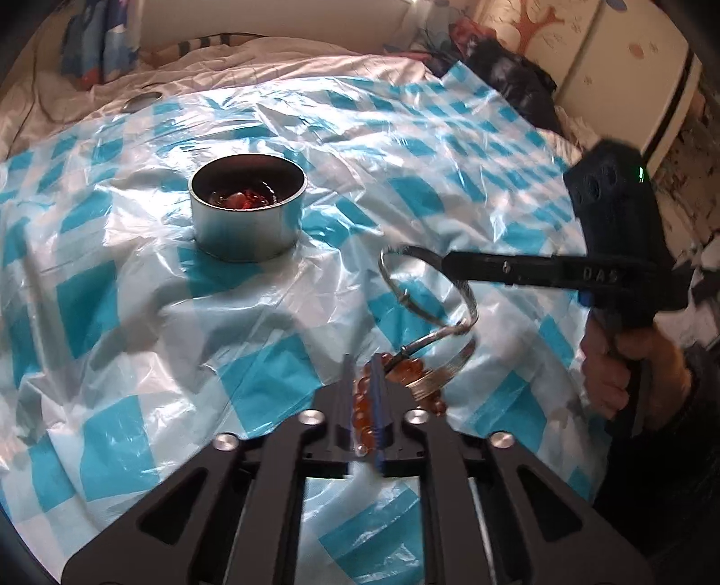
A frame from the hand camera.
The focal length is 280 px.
Estimate depth: the spot at <449, 196>.

~309 millimetres.

Not the pixel distance, the real one: how far is the spot at <400, 208> from the spot at <279, 325>?

~173 millimetres.

What's the depth of the spot at <279, 325> in this frame?

~166 millimetres.

Give me the depth of the spot at <447, 195>.

~308 millimetres.

How far from the camera would you say the spot at <400, 208> is?

~269 millimetres.

What depth does the camera see the spot at <290, 364> at?

~159 millimetres.

how far the spot at <549, 192> from the spot at <449, 196>

~359 millimetres.

Compute the depth of the spot at <416, 233> in camera coordinates.

~263 millimetres.

